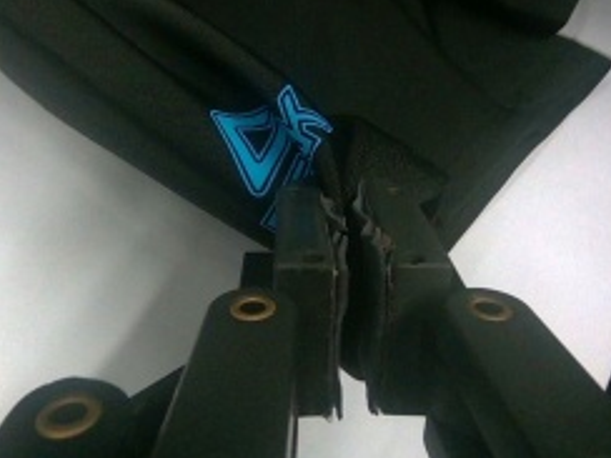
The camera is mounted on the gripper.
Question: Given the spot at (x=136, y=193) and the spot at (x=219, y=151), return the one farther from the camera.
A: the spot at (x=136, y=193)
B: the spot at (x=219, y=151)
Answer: A: the spot at (x=136, y=193)

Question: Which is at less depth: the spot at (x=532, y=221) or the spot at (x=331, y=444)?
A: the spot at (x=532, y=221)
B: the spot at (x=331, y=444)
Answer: B: the spot at (x=331, y=444)

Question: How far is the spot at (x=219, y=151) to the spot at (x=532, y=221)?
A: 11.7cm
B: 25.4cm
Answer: A: 11.7cm

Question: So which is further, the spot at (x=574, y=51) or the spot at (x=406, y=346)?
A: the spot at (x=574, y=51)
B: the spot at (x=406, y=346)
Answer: A: the spot at (x=574, y=51)

